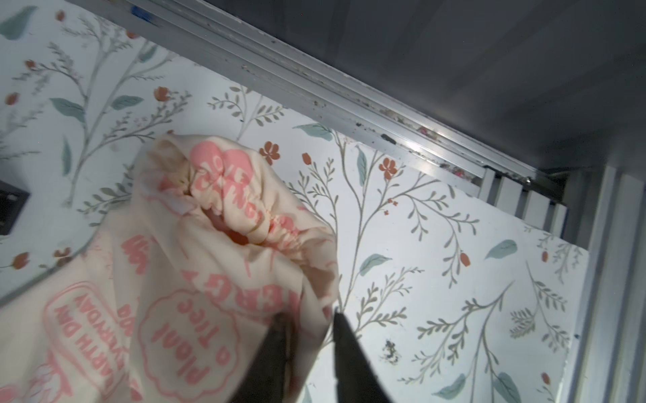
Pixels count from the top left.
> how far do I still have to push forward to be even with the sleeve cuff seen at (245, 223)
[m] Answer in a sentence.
The forward distance from the fingertips along the gripper's pointing direction to the sleeve cuff seen at (245, 223) is 0.048 meters.
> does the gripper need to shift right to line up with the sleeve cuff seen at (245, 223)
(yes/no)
No
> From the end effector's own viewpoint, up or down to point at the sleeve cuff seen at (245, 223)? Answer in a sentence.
To line up on the sleeve cuff seen at (245, 223), the camera view shows the gripper should go up.
